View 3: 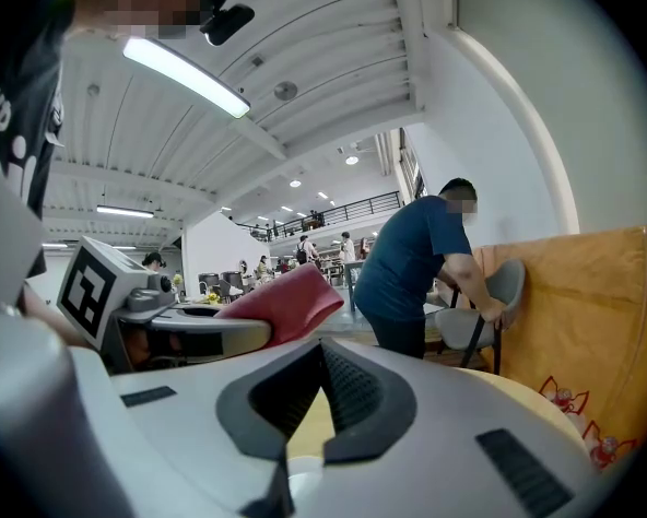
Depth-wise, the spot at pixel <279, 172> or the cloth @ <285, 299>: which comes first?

The cloth @ <285, 299>.

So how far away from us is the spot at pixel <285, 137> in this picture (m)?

Roughly 1.96 m.

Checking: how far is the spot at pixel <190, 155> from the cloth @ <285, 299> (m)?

Roughly 2.92 m.

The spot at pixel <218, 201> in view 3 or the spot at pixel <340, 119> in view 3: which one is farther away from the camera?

The spot at pixel <218, 201> in view 3.

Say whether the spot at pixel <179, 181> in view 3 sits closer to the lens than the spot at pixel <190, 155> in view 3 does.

Nope.

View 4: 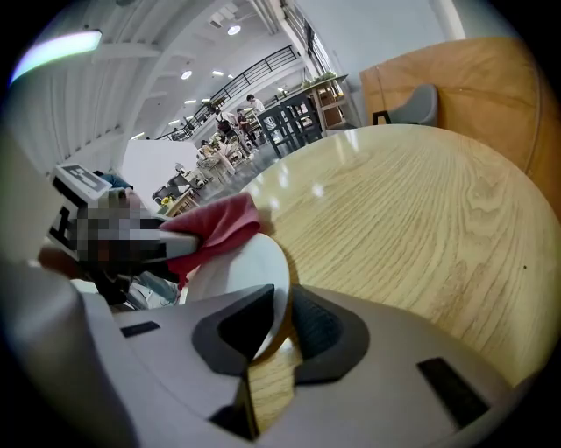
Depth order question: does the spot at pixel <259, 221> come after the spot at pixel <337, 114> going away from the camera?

Nope.

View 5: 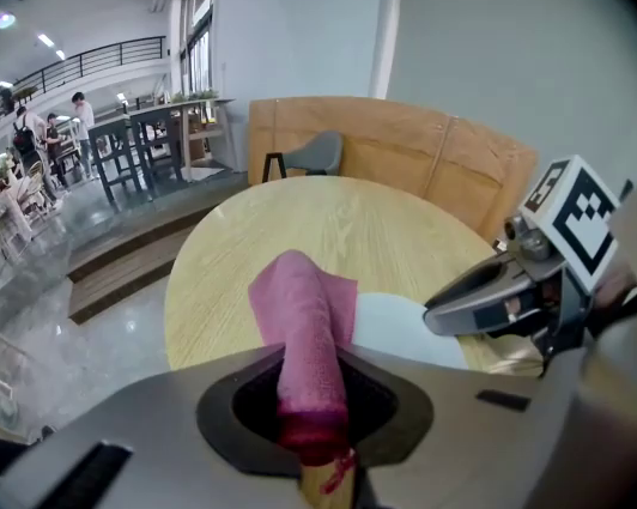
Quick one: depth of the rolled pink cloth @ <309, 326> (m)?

Roughly 0.09 m.

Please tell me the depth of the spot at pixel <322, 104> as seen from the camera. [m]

Roughly 0.93 m.

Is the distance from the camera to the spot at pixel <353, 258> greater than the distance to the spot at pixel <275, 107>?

Nope.

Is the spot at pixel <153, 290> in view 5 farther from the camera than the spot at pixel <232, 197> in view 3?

Nope.

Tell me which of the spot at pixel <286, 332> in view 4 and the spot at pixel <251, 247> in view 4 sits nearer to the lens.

The spot at pixel <286, 332> in view 4.

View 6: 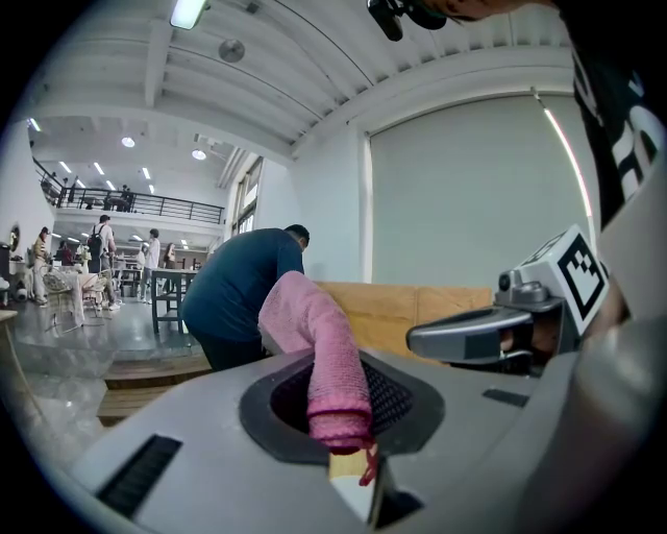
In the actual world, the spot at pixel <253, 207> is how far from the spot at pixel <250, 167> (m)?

Roughly 2.44 m.

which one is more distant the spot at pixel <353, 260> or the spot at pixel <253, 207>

The spot at pixel <253, 207>.

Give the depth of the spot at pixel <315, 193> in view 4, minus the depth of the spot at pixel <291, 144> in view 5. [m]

-1.04 m.

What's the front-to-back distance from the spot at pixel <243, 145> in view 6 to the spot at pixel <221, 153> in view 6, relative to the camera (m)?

Roughly 2.62 m.

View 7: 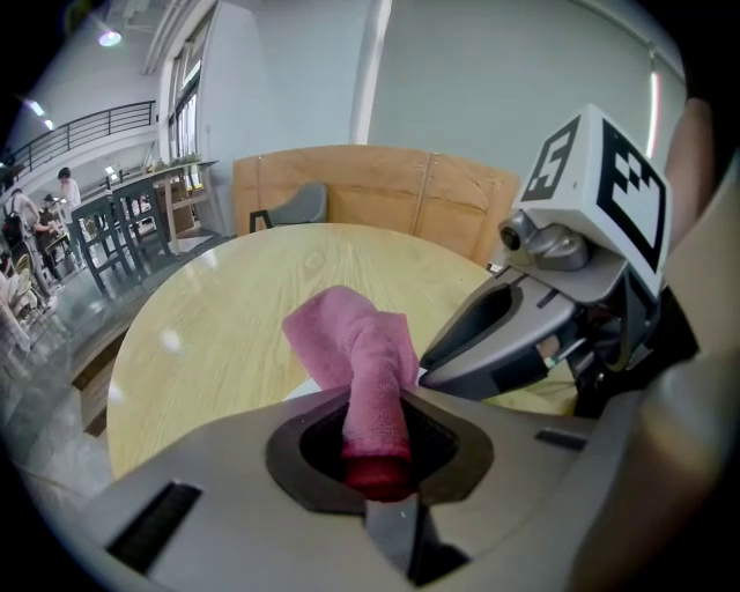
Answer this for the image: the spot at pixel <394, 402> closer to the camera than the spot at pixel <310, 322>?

Yep.

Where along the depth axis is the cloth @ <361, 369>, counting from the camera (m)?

Roughly 0.09 m.

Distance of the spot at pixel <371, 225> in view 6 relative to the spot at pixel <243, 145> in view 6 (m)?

Roughly 1.93 m.

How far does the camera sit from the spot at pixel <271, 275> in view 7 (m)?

Roughly 0.22 m.

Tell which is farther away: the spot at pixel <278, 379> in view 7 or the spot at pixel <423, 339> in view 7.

The spot at pixel <423, 339> in view 7.

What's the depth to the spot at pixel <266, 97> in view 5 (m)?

Roughly 1.23 m.

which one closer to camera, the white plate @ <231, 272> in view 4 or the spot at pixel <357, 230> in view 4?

The spot at pixel <357, 230> in view 4.

